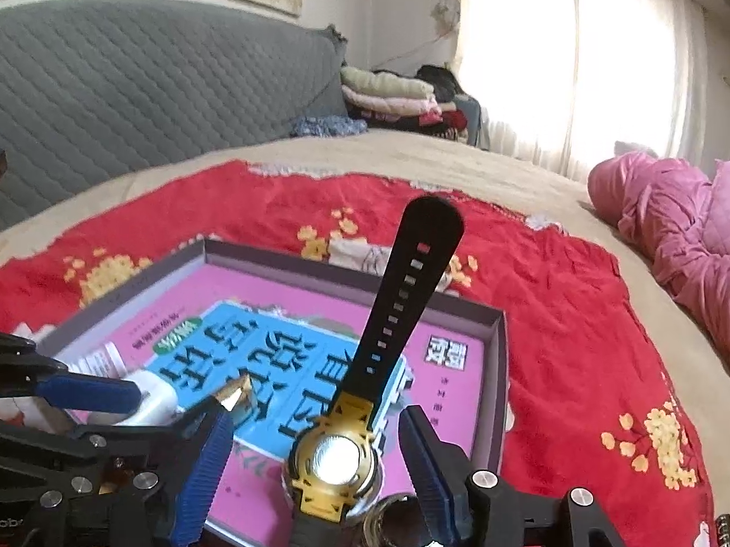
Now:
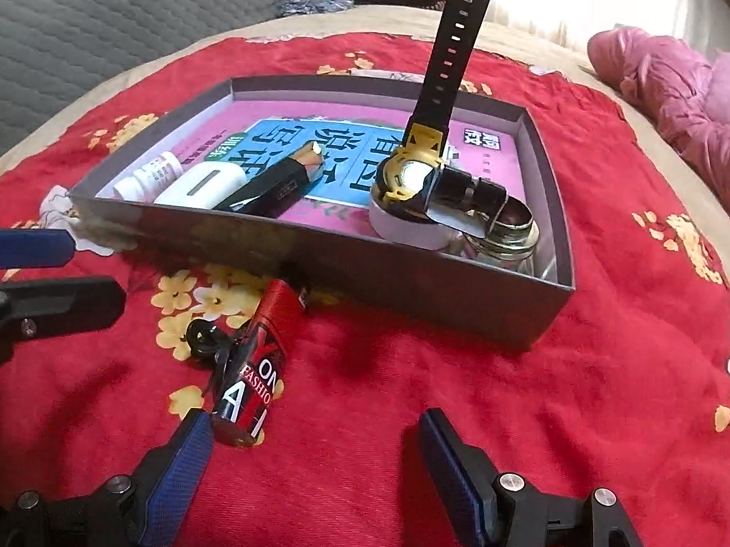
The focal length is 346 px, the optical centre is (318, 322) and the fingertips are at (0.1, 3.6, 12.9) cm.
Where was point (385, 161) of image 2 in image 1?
[303, 435]
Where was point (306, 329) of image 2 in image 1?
out of view
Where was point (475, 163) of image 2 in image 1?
[428, 392]
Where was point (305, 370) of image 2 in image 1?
out of view
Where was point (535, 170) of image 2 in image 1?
[492, 404]
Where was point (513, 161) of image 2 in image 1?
[474, 385]
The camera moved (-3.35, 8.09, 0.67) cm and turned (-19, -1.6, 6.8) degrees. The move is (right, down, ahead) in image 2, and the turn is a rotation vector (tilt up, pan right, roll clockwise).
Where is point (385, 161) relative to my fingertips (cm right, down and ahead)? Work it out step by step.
Match in image 1: (303, 435)
Lens distortion: too large to triangulate
Estimated depth ≈ 16.0 cm
Right of the camera ≈ 3.4 cm
Down from the camera ≈ -8.2 cm
Offset = (right, down, depth) - fingertips = (3.4, -8.2, 16.0) - (0.1, 3.6, 12.9) = (3.3, -11.8, 3.1) cm
If I closed now, would that point be between the fingertips? no
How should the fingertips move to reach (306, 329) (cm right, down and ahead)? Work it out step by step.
Match in image 1: out of view, so can't triangulate
Estimated depth ≈ 15.5 cm
Right of the camera = (x - centre x) × depth / focal length = (306 - 318) × 15.5 / 346 = -0.5 cm
Down from the camera = (y - centre y) × depth / focal length = (329 - 322) × 15.5 / 346 = 0.3 cm
Offset = (right, down, depth) - fingertips = (-0.5, 0.3, 15.5) - (0.1, 3.6, 12.9) = (-0.6, -3.3, 2.6) cm
If I closed now, would that point be between the fingertips? no
